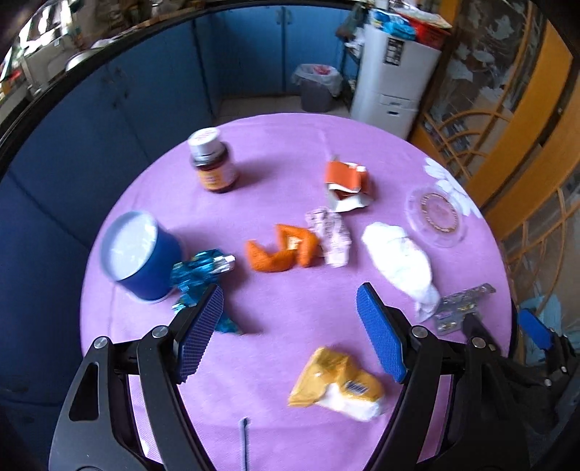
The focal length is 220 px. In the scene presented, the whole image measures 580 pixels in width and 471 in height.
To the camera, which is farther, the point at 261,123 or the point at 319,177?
the point at 261,123

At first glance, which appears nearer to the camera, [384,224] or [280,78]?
[384,224]

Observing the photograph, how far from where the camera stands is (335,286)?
0.637 ft

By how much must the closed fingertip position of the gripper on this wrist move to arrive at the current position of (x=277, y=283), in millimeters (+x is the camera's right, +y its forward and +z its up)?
(-10, 65, -10)

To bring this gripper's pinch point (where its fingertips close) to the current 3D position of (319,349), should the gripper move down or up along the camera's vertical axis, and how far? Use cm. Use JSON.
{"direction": "down", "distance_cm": 5.6}

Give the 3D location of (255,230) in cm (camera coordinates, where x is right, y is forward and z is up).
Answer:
(-3.4, 22.2, 0.3)

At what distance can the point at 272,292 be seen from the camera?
0.19m

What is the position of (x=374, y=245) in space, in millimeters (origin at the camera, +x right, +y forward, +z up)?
(77, 192, -11)

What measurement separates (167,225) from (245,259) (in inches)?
4.06

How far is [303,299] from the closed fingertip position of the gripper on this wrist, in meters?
0.06

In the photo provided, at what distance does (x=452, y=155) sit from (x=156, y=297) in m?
1.16

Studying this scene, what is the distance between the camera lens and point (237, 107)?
1.38 metres

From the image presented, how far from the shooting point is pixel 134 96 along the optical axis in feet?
1.48

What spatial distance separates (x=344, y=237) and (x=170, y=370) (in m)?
0.18

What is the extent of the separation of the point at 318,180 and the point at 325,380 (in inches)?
8.15

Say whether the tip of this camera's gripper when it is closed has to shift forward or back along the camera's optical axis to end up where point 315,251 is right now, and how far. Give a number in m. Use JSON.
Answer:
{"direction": "forward", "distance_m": 0.065}

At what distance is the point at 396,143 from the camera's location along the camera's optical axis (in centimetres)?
29.4

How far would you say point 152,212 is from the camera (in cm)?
23.4

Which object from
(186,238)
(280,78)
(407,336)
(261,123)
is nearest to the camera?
(407,336)

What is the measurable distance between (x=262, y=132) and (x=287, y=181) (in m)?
0.10

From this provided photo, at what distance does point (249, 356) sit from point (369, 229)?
0.513 ft

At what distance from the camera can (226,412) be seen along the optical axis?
13.6 centimetres

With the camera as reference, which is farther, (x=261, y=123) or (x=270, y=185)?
(x=261, y=123)

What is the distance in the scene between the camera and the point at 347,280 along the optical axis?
0.20 meters

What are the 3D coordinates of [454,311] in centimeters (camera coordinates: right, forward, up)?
(17.1, 17.5, -8.1)

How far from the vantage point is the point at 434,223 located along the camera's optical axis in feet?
0.74

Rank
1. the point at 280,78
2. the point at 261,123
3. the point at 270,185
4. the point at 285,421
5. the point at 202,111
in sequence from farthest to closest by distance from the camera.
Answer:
the point at 280,78 > the point at 202,111 > the point at 261,123 > the point at 270,185 > the point at 285,421
